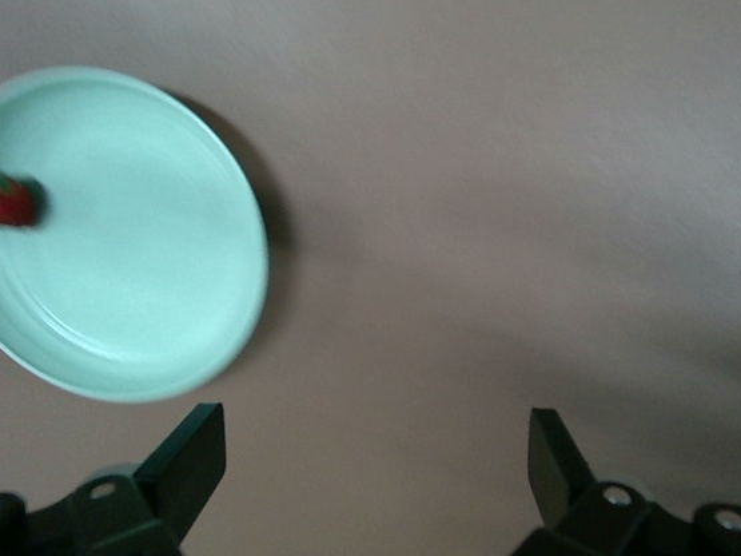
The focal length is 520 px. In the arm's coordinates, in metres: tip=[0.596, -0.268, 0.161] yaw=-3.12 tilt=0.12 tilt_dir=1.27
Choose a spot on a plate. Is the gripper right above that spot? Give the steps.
Plate: at (126, 250)
Going straight down, the gripper lands at: (403, 288)
Offset right in the image ≈ -0.172 m
Offset up in the image ≈ 0.027 m
Image right, in the arm's axes = (cos(yaw), sin(yaw)) = (cos(-3.12), sin(-3.12)) = (-1.000, -0.022)
Image up, in the arm's axes = (-sin(yaw), cos(yaw)) = (0.022, -1.000)
Move = offset right × image right + offset up × image up = -0.172 × (-1.000, -0.022) + 0.027 × (0.022, -1.000) = (0.173, -0.023) m
Target = tip + move = (0.596, -0.268) + (0.173, -0.023) = (0.769, -0.291) m
Distance to move = √(0.173² + (-0.023)²) = 0.175 m
Lined up (within 0.02 m)? 0.175 ≥ 0.02, so no
